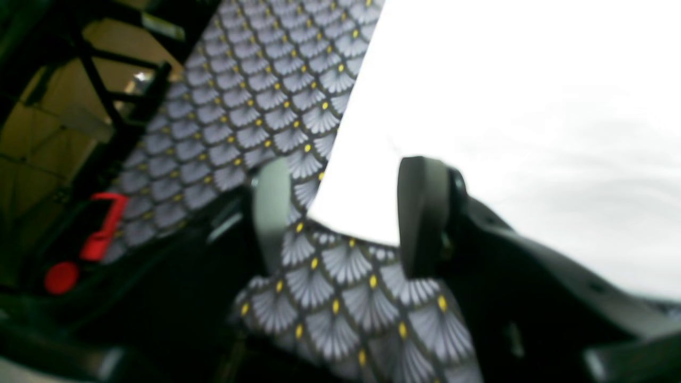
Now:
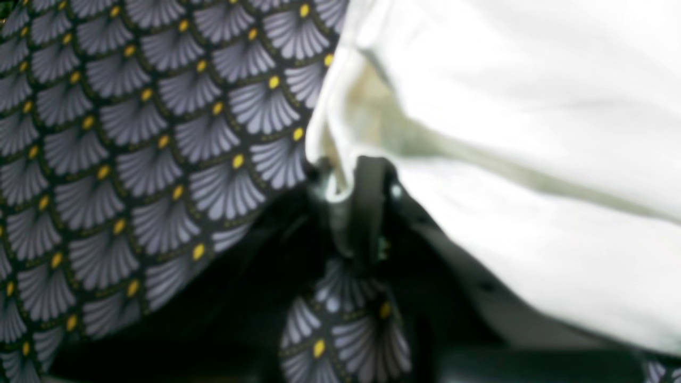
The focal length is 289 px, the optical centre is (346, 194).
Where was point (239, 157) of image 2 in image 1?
[356, 32]
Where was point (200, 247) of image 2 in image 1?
[341, 67]
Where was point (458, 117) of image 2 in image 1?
out of view
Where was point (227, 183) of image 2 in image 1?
[352, 42]
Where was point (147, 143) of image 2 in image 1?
[312, 38]
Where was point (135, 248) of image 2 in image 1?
[311, 73]
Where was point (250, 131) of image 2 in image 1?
[360, 21]
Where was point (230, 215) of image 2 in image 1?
[354, 53]
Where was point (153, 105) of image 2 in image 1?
[313, 24]
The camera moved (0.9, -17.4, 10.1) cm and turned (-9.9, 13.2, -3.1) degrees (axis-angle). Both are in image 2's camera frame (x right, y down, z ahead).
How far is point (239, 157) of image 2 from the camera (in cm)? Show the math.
In image 1: (356, 32)
Lens distortion: small
With the camera's turn undone = (356, 32) rotated by (9.9, -13.2, 3.1) degrees = (297, -46)
Disparity in y = -46 − 157 = -203 px
Pixels from centre = -46 − 194 = -240 px
Depth = (focal length × move down − pixels from centre × move ahead) / disparity = (289 × (-17.4) − (-240) × 10.1) / (-203) = (-5028.6 − (-2424)) / (-203) = -2604.6 / (-203) = 12.8 cm
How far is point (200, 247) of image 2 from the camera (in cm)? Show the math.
In image 1: (341, 67)
Lens distortion: small
With the camera's turn undone = (341, 67) rotated by (9.9, -13.2, 3.1) degrees = (278, -6)
Disparity in y = -6 − 247 = -253 px
Pixels from centre = -6 − 194 = -200 px
Depth = (focal length × move down − pixels from centre × move ahead) / disparity = (289 × (-17.4) − (-200) × 10.1) / (-253) = (-5028.6 − (-2020)) / (-253) = -3008.6 / (-253) = 11.9 cm
